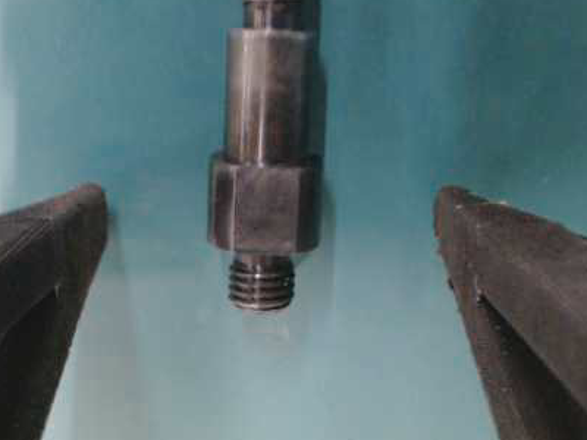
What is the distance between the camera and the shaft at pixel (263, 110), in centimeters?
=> 15.4 cm
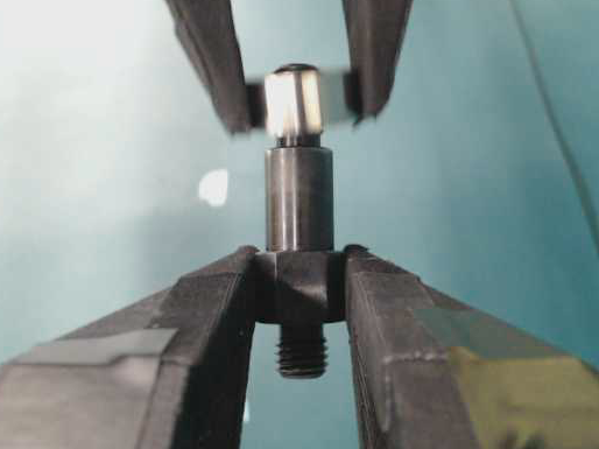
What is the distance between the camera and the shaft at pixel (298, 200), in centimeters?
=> 15.7 cm
